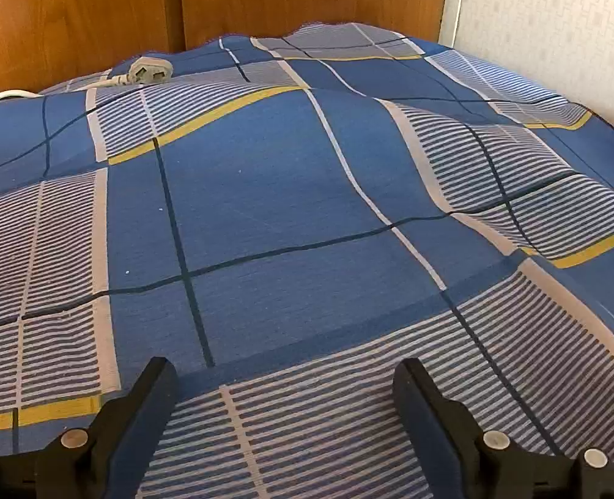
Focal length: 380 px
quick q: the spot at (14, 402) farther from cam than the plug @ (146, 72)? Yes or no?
no

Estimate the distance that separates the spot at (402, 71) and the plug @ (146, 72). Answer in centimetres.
about 24.0 cm

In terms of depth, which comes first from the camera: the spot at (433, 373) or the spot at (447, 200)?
the spot at (433, 373)

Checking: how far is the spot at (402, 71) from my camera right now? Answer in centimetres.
about 33.8 cm

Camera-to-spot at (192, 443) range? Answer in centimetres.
about 9.9 cm

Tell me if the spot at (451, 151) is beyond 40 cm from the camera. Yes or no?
no

